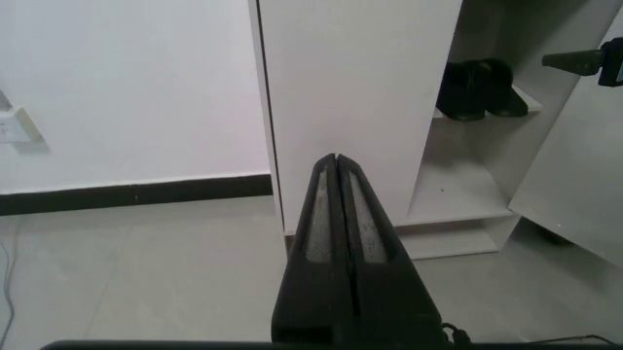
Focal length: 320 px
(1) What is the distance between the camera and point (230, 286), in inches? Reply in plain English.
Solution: From the viewpoint of this photo, point (230, 286) is 27 in away.
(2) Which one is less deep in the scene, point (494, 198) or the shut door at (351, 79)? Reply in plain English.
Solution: Point (494, 198) and the shut door at (351, 79) differ in depth, and the closer of them is the shut door at (351, 79).
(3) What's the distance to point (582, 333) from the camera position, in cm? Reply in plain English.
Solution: Point (582, 333) lies at roughly 63 cm from the camera.
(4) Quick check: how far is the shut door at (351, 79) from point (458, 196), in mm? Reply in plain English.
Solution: The distance of the shut door at (351, 79) from point (458, 196) is about 410 mm.
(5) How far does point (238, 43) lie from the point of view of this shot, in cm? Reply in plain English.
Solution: The distance from the camera to point (238, 43) is 63 cm.
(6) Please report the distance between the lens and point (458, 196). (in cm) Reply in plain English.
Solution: Point (458, 196) has a depth from the camera of 68 cm.
